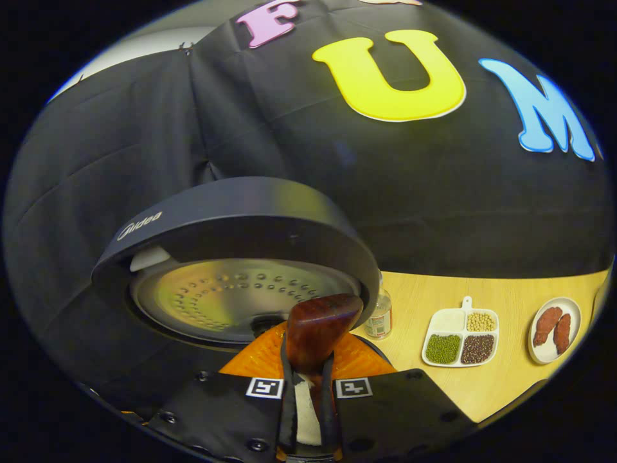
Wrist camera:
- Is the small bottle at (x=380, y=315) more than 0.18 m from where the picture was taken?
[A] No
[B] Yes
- B
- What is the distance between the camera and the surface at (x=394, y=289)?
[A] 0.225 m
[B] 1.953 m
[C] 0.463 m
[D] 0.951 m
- C
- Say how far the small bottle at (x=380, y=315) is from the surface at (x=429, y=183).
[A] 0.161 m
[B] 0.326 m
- B
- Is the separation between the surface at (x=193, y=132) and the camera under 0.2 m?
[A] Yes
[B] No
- B
